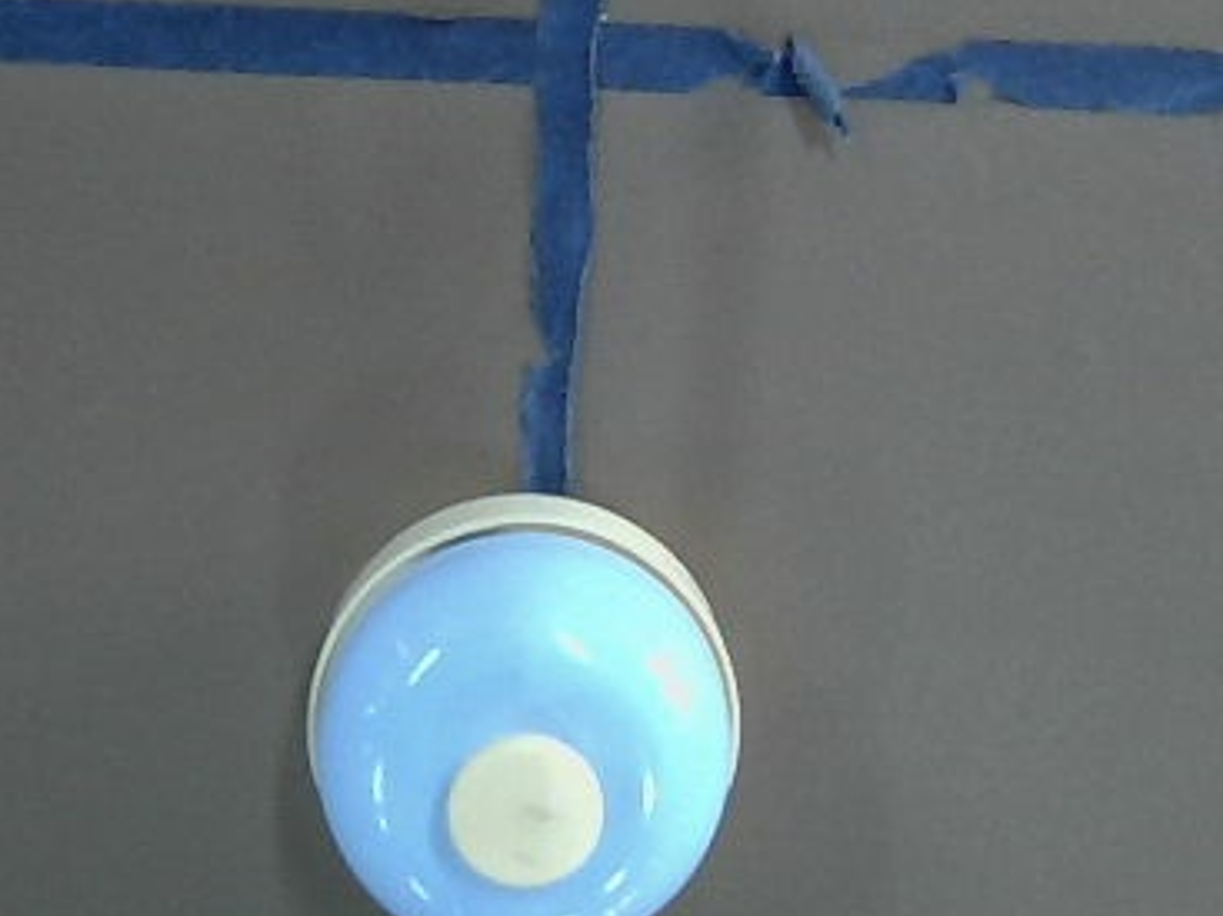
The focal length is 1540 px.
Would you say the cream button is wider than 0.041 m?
No.
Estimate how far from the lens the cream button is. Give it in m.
0.198
